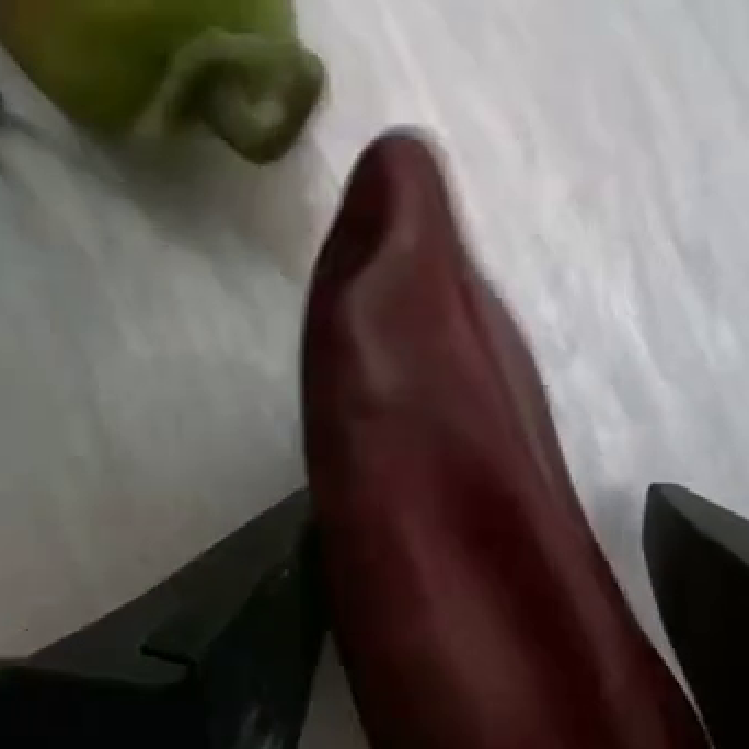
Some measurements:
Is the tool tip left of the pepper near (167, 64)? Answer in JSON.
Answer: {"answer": false}
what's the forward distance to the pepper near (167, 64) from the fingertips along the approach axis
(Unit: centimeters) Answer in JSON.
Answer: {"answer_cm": 1.3}
